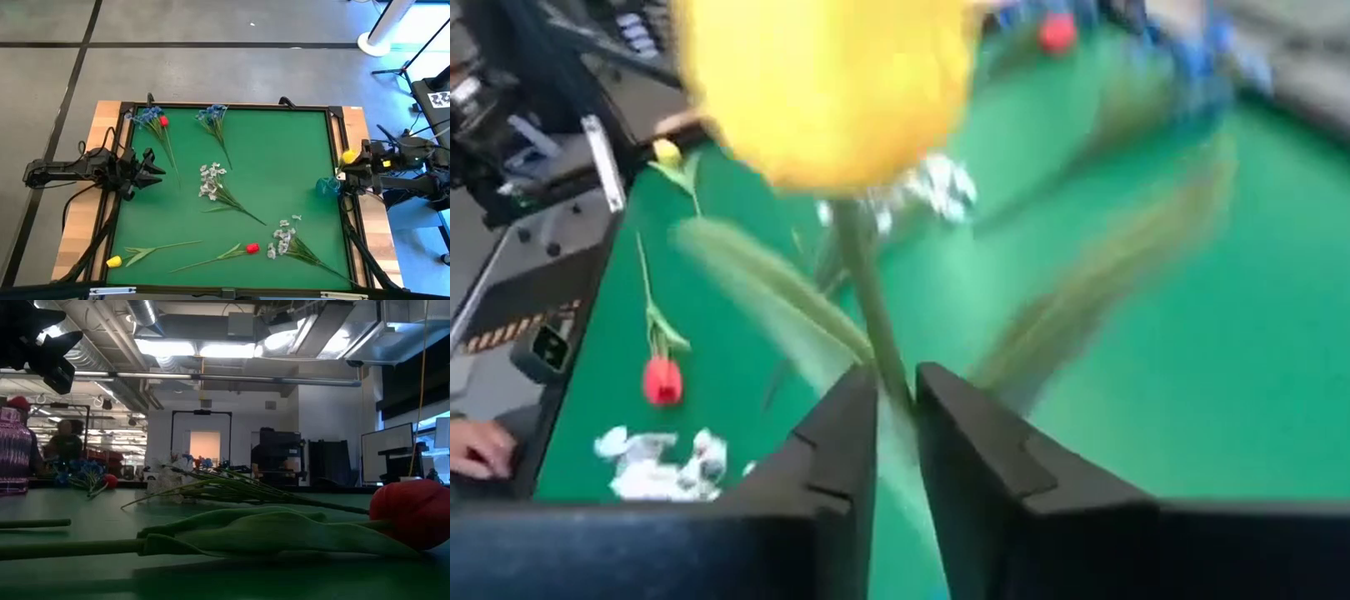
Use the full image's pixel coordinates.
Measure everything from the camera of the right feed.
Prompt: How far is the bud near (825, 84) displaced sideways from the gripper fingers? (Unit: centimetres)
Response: 1.2 centimetres to the left to line up with the bud near (825, 84).

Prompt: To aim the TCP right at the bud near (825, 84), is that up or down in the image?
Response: Should be up.

